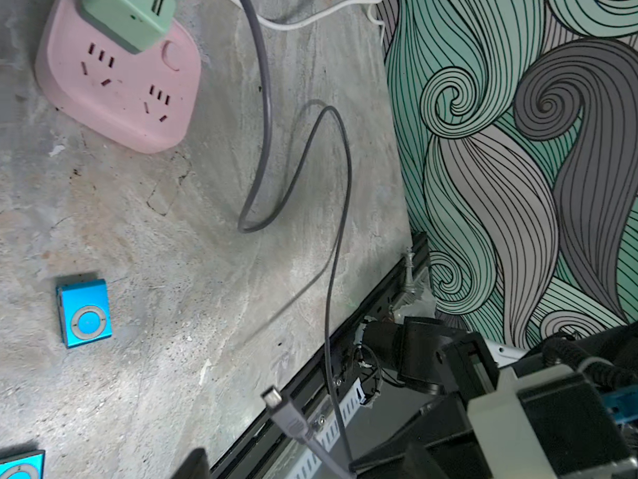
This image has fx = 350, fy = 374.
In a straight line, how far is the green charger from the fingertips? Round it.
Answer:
24 centimetres
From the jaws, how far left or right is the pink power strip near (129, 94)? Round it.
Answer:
left 12 centimetres
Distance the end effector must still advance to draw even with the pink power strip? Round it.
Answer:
21 centimetres
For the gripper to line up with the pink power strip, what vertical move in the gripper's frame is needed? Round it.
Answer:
up 7 centimetres
